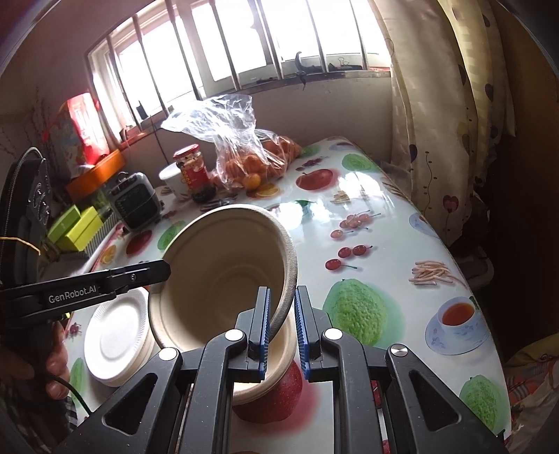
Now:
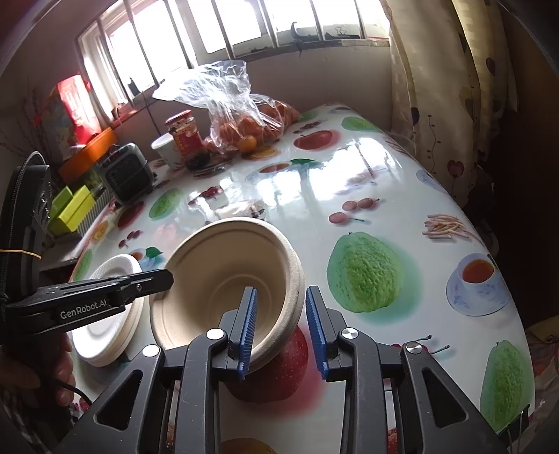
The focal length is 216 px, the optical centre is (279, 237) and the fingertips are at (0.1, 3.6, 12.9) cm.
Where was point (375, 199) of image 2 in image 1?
[368, 246]
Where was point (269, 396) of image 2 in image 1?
[268, 418]
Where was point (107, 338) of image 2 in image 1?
[122, 360]
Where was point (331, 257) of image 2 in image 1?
[324, 303]
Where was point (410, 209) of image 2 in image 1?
[399, 256]
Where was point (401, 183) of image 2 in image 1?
[394, 229]
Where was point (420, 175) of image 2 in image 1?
[412, 219]
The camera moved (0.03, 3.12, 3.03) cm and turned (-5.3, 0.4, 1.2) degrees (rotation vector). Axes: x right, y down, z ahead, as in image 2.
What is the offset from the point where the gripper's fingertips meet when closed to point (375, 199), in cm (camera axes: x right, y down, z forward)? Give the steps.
Match in image 1: (368, 246)
Lens distortion: too large to triangulate
Depth by eye ≈ 24.7 cm
Right of the camera ≈ 12.0 cm
Down from the camera ≈ -4.7 cm
Offset = (right, down, depth) − fingertips = (12.0, -4.7, 24.7) − (0.1, 3.6, 12.9) = (11.9, -8.3, 11.8) cm
Between the fingers? no
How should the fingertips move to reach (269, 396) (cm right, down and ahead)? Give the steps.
Match in image 1: (268, 418)
Lens distortion: too large to triangulate
Depth by eye ≈ 13.7 cm
Right of the camera ≈ -0.7 cm
Down from the camera ≈ 12.7 cm
Offset = (right, down, depth) − fingertips = (-0.7, 12.7, 13.7) − (0.1, 3.6, 12.9) = (-0.8, 9.1, 0.8) cm
Between the fingers? no
